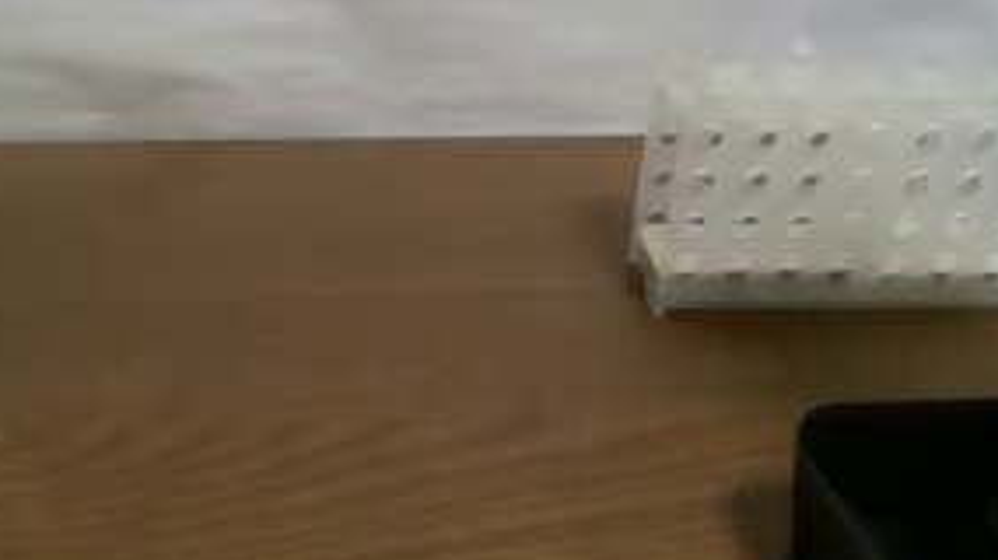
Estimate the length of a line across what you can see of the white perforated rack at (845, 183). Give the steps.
True size ≈ 9.8 cm
Opposite edges: (882, 71), (882, 302)
Size in the image = 302 − 71 = 231 px
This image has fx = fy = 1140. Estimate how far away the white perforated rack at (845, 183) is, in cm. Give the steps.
Depth = focal length × true size ÷ size in the image = 1140 × 9.8 ÷ 231 = 48.4 cm
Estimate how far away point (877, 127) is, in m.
0.45
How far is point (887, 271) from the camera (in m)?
0.48
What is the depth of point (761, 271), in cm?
47.7
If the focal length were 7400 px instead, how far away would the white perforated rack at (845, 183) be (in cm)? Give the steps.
Depth = focal length × true size ÷ size in the image = 7400 × 9.8 ÷ 231 = 313.9 cm
